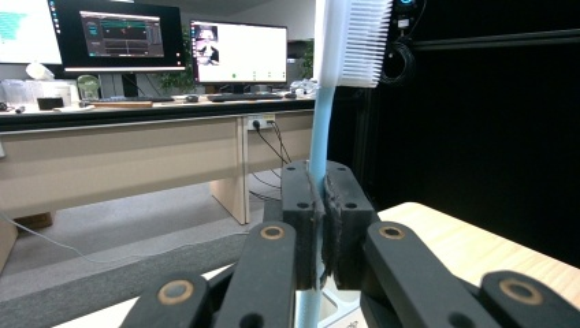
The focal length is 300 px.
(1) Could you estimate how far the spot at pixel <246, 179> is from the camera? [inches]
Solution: Approximately 69.7 inches.
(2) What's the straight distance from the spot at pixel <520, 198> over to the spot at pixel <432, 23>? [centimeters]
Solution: Somewhere around 74.7 centimeters.
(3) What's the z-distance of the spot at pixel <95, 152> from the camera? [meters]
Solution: 1.315 meters.
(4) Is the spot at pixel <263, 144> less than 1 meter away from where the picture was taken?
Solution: No.
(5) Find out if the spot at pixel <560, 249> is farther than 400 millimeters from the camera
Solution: Yes.
